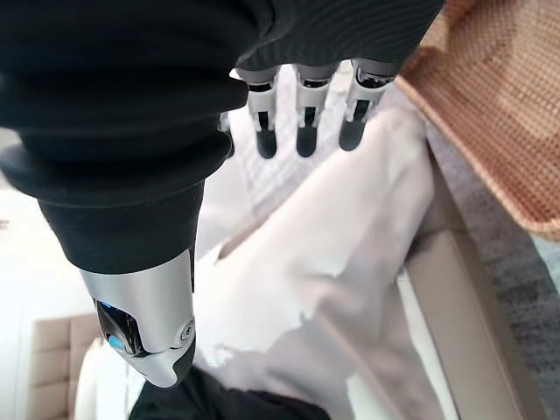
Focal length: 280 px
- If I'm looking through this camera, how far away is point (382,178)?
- 36 centimetres.
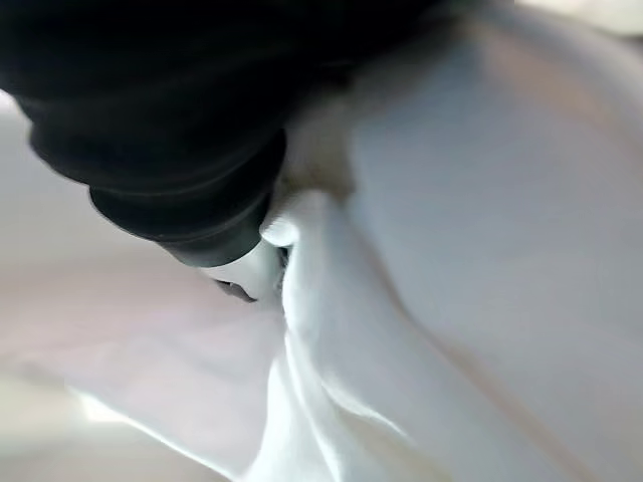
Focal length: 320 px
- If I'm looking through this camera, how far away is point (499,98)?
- 9 centimetres.
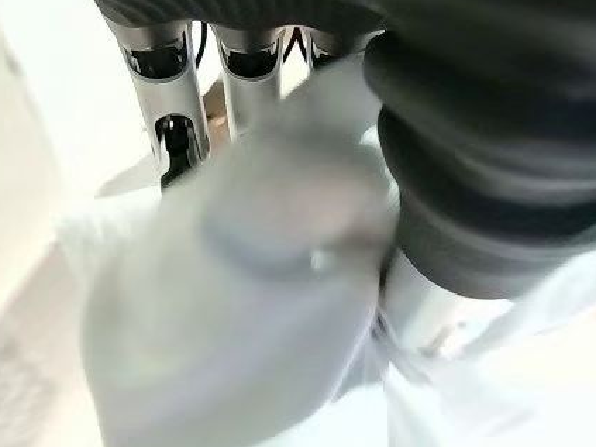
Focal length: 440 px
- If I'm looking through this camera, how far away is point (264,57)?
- 11 centimetres.
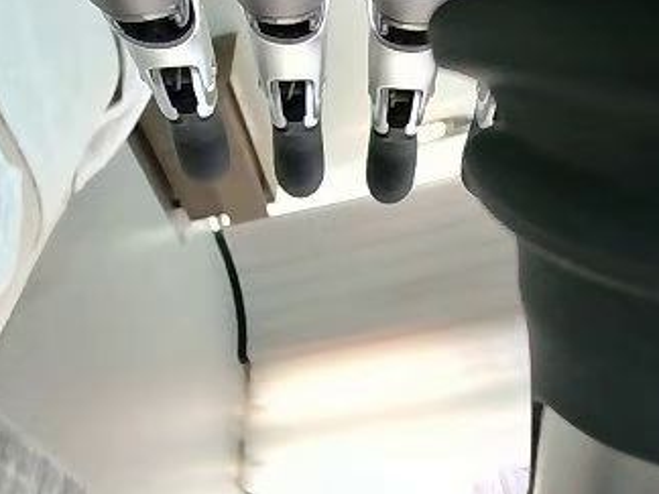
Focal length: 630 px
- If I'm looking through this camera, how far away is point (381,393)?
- 239 centimetres.
